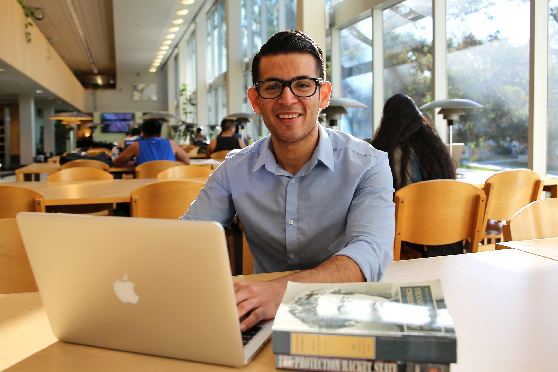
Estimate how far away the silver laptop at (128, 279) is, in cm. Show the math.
Edge pixels: (44, 307), (271, 321)
Actual size ≈ 31.7 cm
Size in the image = √((271 - 44)² + (321 - 307)²) = 227 px
Focal length ≈ 420 px
Depth = focal length · actual size / size in the image = 420 · 31.7 / 227 = 58.7 cm
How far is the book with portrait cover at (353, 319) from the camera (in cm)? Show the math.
Edge pixels: (272, 328), (453, 324)
Actual size ≈ 23.5 cm
Size in the image = √((453 - 272)² + (328 - 324)²) = 181 px
Depth = focal length · actual size / size in the image = 420 · 23.5 / 181 = 54.5 cm
